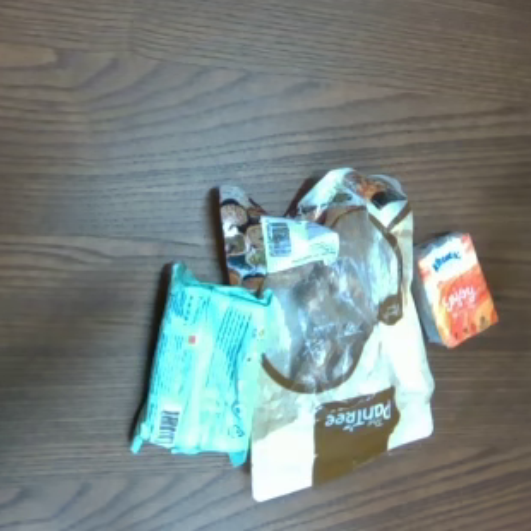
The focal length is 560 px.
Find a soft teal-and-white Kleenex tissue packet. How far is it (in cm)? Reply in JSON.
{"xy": [202, 387], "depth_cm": 36.3}
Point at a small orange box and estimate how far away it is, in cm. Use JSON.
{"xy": [454, 300], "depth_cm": 41.3}
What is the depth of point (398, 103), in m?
0.43
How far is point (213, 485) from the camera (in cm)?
38.9
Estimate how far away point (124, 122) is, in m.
0.37
